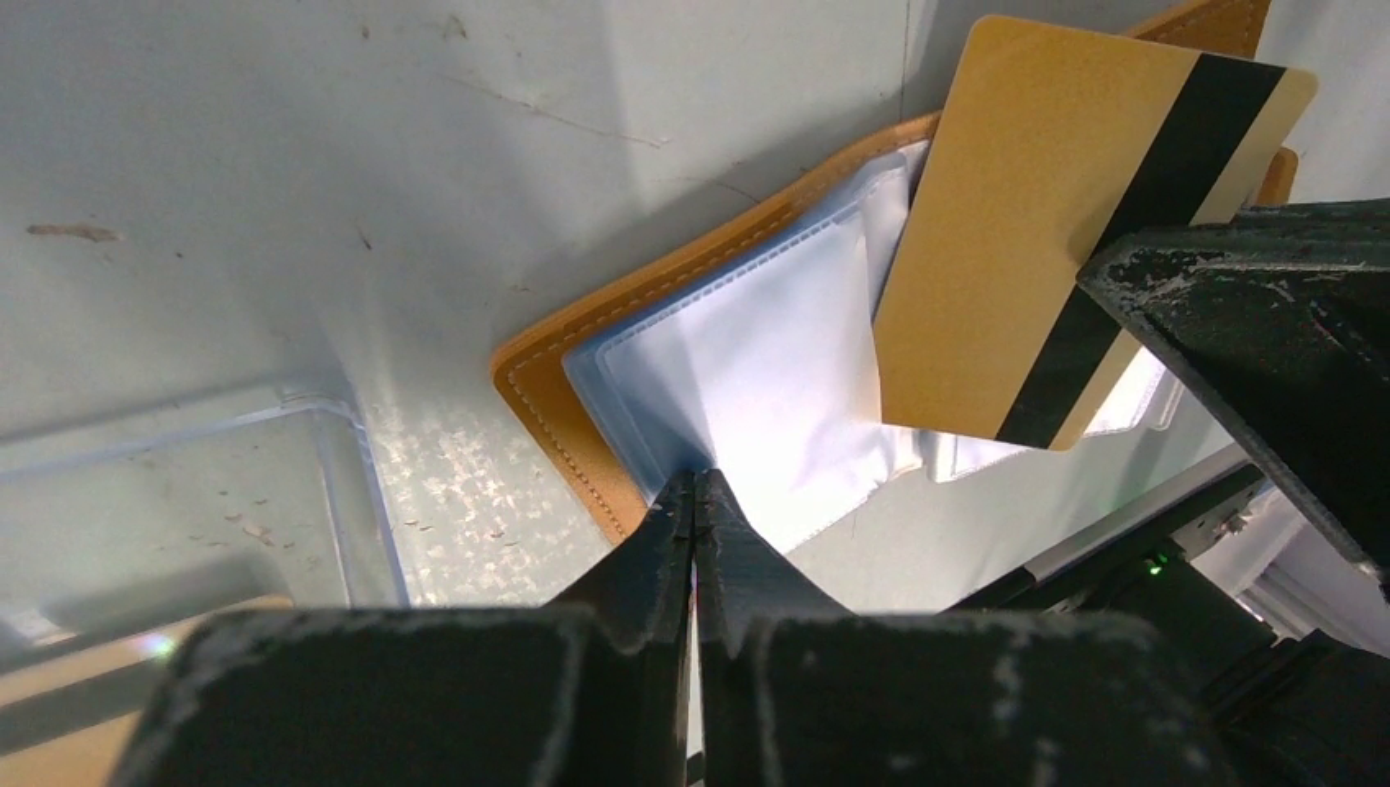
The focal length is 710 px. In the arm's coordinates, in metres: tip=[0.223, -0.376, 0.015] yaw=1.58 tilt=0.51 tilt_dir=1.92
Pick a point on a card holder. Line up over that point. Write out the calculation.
Card holder: pixel (548, 409)
Where the gripper would land: (675, 460)
Offset right in the image ≈ -0.026 m
Offset up in the image ≈ 0.027 m
Image right, in the arm's axes = (cos(yaw), sin(yaw)) = (cos(1.58), sin(1.58)) = (-0.009, 1.000)
Image up, in the arm's axes = (-sin(yaw), cos(yaw)) = (-1.000, -0.009)
Move = offset right × image right + offset up × image up = -0.026 × (-0.009, 1.000) + 0.027 × (-1.000, -0.009) = (-0.027, -0.026) m
Goal = tip + move = (0.223, -0.376) + (-0.027, -0.026) = (0.196, -0.402) m
Length of the move = √((-0.027)² + (-0.026)²) = 0.037 m
Lined up already (within 0.02 m)? 0.037 ≥ 0.02, so no
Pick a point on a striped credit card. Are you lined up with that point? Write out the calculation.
Striped credit card: pixel (1112, 135)
Where the gripper would land: (675, 460)
Offset right in the image ≈ 0.075 m
Offset up in the image ≈ 0.066 m
Image right, in the arm's axes = (cos(yaw), sin(yaw)) = (cos(1.58), sin(1.58)) = (-0.009, 1.000)
Image up, in the arm's axes = (-sin(yaw), cos(yaw)) = (-1.000, -0.009)
Move = offset right × image right + offset up × image up = 0.075 × (-0.009, 1.000) + 0.066 × (-1.000, -0.009) = (-0.067, 0.074) m
Goal = tip + move = (0.223, -0.376) + (-0.067, 0.074) = (0.156, -0.302) m
Length of the move = √((-0.067)² + 0.074²) = 0.100 m
Lined up (within 0.02 m)? 0.100 ≥ 0.02, so no
